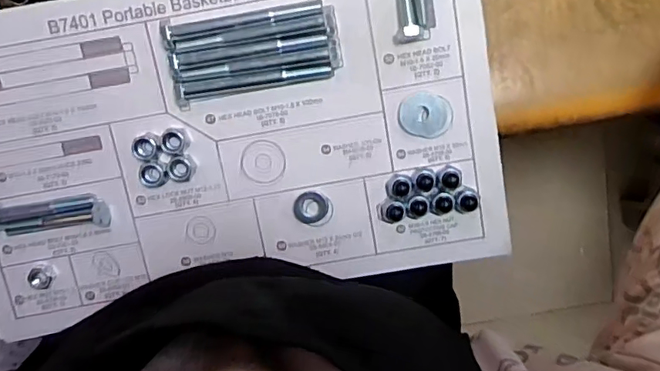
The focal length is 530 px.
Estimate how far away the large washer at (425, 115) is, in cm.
36.1
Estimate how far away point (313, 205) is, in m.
0.373
